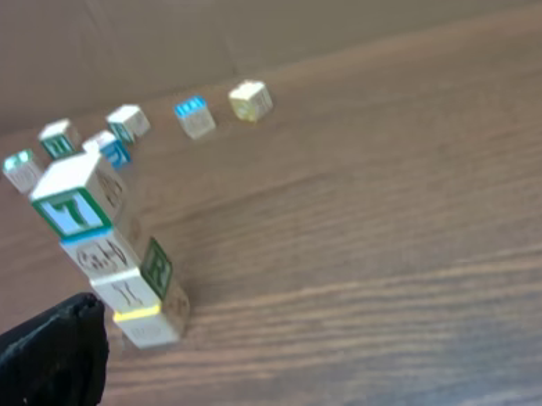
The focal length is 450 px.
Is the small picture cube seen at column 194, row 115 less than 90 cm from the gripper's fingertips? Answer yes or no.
Yes.
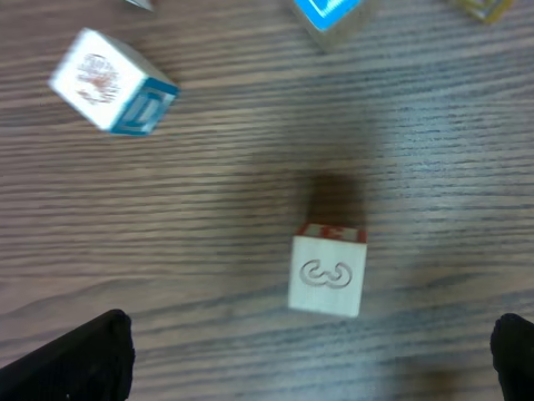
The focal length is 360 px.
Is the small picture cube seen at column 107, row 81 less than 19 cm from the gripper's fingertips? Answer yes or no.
Yes.
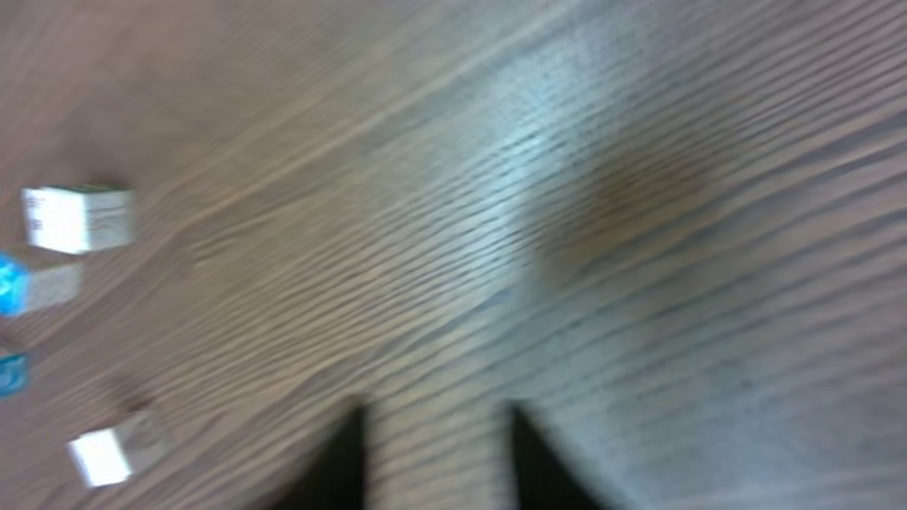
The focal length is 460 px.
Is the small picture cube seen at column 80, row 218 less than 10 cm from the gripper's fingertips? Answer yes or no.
No.
